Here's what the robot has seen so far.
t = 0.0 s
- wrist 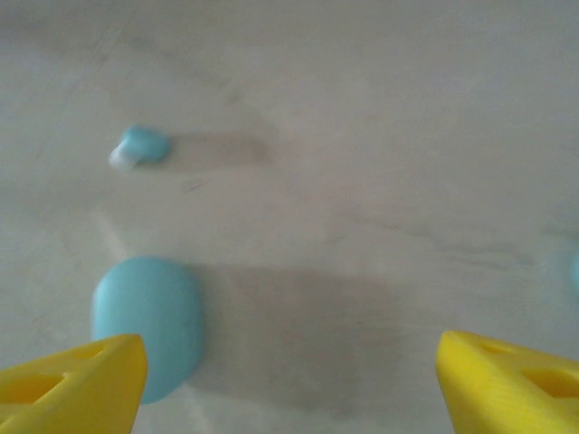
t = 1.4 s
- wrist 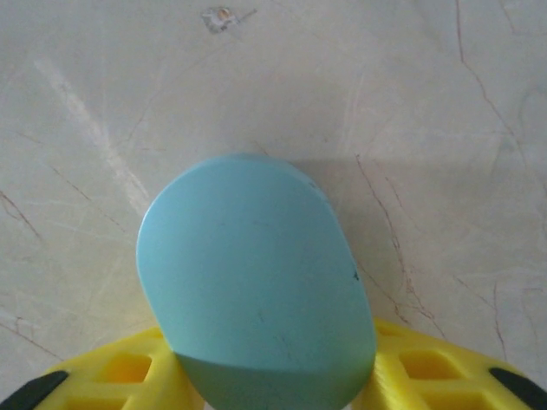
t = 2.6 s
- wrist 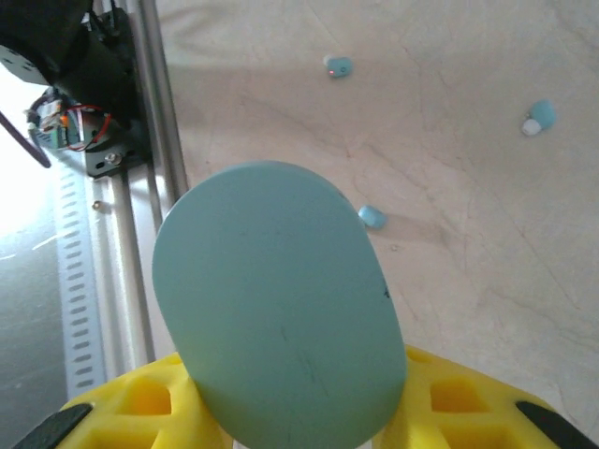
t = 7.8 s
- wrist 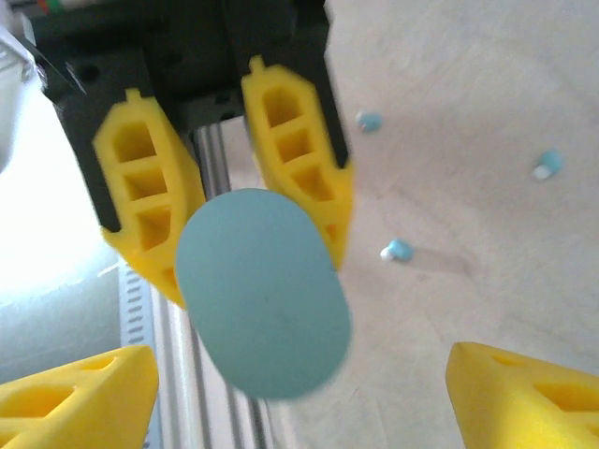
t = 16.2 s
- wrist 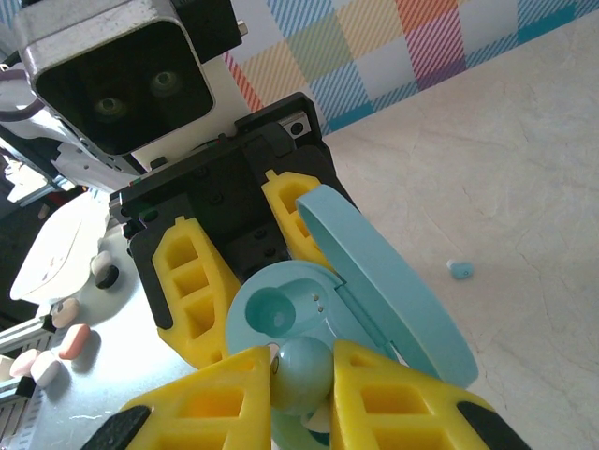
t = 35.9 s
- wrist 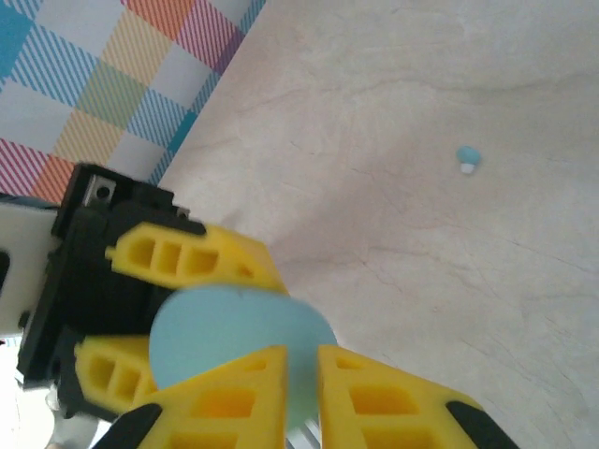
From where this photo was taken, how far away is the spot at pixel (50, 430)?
0.690 m

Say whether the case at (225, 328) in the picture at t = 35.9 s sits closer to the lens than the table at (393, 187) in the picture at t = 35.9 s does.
yes

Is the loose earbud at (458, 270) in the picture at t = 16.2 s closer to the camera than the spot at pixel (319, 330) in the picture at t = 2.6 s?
no

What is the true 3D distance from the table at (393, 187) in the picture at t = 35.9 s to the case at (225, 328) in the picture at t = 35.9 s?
0.331 m

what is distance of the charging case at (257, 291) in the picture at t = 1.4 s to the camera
0.062 m

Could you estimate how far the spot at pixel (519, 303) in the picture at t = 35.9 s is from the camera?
0.313 m

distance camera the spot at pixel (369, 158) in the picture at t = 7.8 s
0.383 m

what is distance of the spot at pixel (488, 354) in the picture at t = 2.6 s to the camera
0.260 m

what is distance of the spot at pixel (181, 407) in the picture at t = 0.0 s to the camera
0.161 m

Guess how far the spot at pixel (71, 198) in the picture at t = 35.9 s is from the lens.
0.153 m

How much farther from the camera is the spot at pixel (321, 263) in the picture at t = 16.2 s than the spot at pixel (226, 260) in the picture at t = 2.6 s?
0.057 m

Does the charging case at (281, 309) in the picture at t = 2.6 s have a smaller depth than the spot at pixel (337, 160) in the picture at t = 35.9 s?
yes

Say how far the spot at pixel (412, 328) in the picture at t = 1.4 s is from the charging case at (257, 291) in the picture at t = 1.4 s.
0.054 m

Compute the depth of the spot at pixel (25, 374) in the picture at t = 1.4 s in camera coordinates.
0.097 m

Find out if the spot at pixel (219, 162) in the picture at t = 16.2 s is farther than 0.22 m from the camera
no

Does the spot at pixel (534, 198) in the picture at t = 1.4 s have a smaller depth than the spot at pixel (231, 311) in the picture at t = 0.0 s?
yes

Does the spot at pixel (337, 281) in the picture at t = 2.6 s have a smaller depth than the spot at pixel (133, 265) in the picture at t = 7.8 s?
yes

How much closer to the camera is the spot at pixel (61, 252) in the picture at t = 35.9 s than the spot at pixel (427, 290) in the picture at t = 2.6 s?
0.135 m

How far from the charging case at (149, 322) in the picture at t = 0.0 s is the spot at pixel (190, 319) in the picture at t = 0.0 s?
0.018 m

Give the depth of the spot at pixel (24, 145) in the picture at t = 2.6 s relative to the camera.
0.368 m

